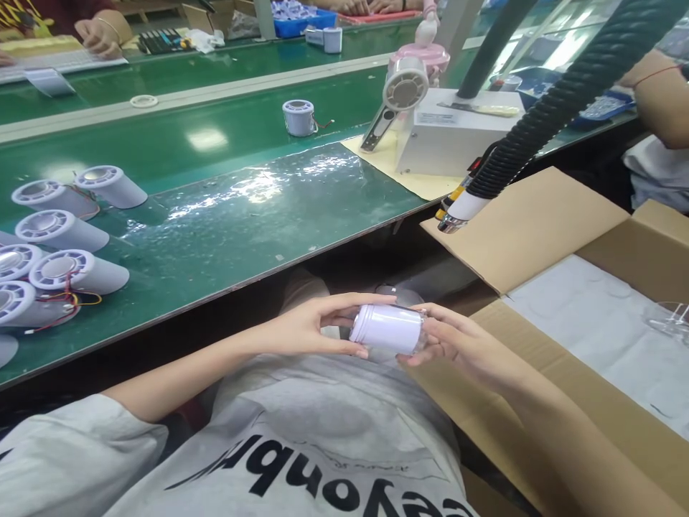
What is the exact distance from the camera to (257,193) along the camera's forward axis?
354 mm

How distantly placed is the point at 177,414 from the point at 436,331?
882mm

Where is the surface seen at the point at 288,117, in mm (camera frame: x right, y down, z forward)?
(-107, -358, 428)

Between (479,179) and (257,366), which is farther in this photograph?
(257,366)

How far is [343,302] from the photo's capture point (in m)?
0.22

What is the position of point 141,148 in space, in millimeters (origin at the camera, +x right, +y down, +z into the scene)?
(-347, -249, 363)

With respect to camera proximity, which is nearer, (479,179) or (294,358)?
(479,179)

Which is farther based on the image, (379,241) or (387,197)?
(379,241)

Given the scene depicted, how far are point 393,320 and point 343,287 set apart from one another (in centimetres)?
89.9

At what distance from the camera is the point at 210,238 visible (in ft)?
1.01

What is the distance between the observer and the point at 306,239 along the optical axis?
31.7 cm

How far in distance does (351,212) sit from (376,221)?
4.2cm

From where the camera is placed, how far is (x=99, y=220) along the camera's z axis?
1.022 feet

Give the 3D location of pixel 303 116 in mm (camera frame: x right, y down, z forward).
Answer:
(-78, -354, 422)

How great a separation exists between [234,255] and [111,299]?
16.0 cm

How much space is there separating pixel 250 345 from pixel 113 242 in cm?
28.8

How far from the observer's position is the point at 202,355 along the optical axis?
0.683 ft

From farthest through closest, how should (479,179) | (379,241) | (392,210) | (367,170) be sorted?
(379,241) → (367,170) → (392,210) → (479,179)

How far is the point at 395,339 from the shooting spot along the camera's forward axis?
206mm

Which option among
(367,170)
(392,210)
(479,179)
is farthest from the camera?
(367,170)

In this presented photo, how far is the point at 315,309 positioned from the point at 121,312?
239 millimetres

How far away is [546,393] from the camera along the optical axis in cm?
18.9

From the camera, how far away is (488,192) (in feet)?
0.67
